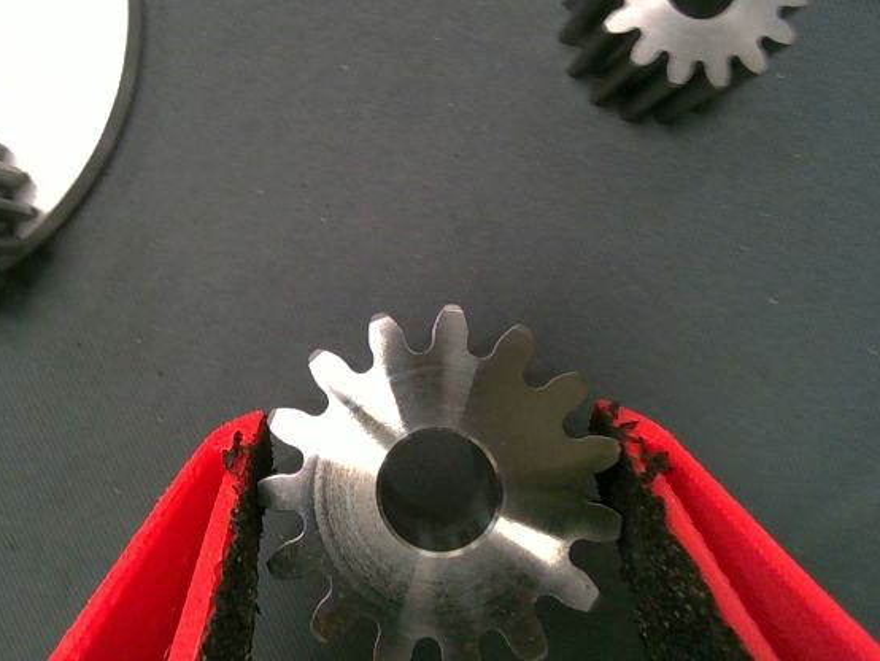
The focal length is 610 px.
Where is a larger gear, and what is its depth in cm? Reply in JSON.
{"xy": [432, 574], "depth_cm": 7.6}
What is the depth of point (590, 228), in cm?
14.1
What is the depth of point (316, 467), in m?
0.080
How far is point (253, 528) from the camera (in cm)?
7.8
